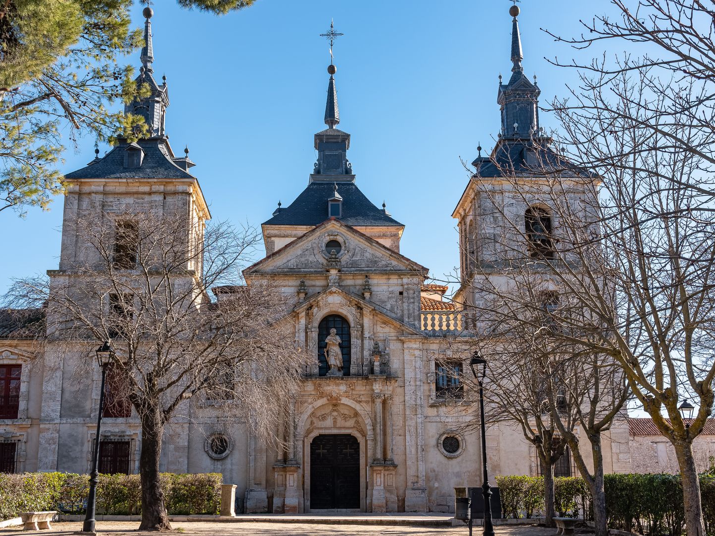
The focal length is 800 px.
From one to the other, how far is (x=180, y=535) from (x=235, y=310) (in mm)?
5044

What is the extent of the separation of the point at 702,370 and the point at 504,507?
1007 cm

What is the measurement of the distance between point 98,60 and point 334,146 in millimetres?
25202

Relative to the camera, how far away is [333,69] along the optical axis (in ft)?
134

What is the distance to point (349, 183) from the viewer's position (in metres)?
36.2

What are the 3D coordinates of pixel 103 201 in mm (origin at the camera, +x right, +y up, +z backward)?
(-8958, 2337, -28172)

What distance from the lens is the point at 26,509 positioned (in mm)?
18700

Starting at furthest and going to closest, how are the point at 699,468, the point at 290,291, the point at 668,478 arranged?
the point at 699,468, the point at 290,291, the point at 668,478

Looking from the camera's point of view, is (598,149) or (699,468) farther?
(699,468)

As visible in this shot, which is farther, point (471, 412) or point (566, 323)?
point (471, 412)

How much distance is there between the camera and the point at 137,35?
13384 mm

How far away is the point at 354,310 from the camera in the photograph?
90.3ft

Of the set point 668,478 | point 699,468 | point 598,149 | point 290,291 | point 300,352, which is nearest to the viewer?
point 598,149

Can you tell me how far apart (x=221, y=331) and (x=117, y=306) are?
5.52 meters

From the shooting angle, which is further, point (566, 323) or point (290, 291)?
point (290, 291)

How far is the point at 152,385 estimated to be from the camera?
17.4 meters

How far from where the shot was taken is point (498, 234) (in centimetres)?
2607

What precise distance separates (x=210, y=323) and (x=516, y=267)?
7264 mm

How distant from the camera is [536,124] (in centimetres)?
3101

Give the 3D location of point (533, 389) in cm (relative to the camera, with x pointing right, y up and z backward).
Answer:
(399, -277, -1826)

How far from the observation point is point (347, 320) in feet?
91.1

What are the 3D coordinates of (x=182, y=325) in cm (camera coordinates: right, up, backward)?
(-405, -134, -1857)

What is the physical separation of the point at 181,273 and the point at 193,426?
505 cm
